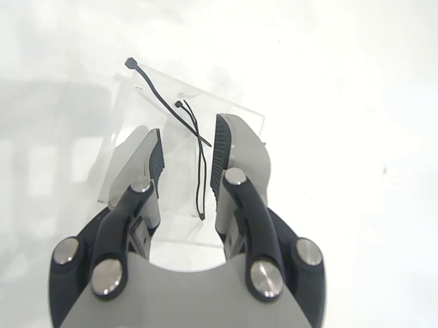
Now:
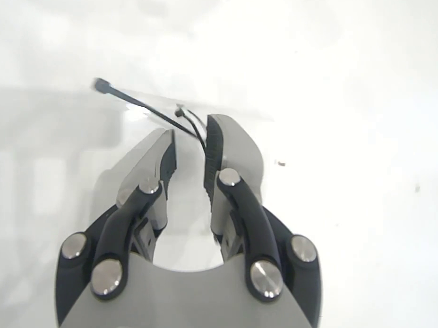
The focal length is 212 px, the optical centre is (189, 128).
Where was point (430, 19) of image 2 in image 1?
[408, 14]
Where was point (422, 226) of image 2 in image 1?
[390, 206]
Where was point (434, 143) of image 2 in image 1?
[406, 131]
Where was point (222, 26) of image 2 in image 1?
[211, 14]
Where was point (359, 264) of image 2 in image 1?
[330, 237]
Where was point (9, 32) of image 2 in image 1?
[10, 11]
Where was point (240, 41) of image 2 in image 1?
[227, 29]
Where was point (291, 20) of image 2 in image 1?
[276, 10]
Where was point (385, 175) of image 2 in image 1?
[358, 158]
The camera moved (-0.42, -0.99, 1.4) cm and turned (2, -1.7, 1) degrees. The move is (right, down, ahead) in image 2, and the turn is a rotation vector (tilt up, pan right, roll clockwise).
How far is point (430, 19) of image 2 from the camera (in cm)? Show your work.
In image 1: (408, 14)
Lens distortion: small
With the camera's turn undone = (408, 14) rotated by (-2, 1.7, -1) degrees = (415, 16)
Shift in x = 415 − 430 = -15 px
Pixels from centre = 415 − 189 = 226 px
Depth = (focal length × move right − pixels from centre × move ahead) ÷ shift = (212 × (-0.42) − 226 × 1.4) ÷ (-15) = (-89.04 − 316.4) ÷ (-15) = -405.44 ÷ (-15) = 27.0 cm
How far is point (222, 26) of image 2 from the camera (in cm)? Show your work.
In image 1: (211, 14)
Lens distortion: small
With the camera's turn undone = (211, 14) rotated by (-2, 1.7, -1) degrees = (215, 23)
Shift in x = 215 − 222 = -7 px, too small to triangulate
Depth ≈ 16.5 cm
